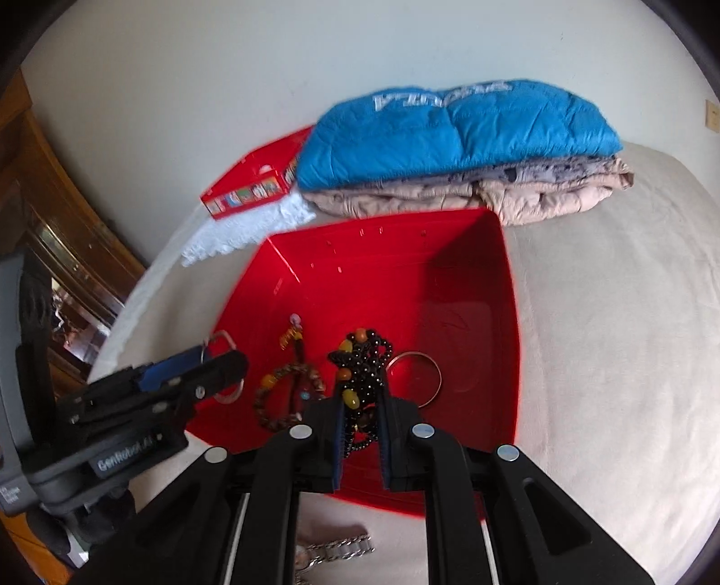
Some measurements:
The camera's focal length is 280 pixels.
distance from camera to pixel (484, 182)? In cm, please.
29.2 cm
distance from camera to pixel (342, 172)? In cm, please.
35.7 cm
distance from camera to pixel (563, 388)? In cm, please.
16.1 cm
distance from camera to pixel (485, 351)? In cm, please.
20.6 cm
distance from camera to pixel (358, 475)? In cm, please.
17.6 cm
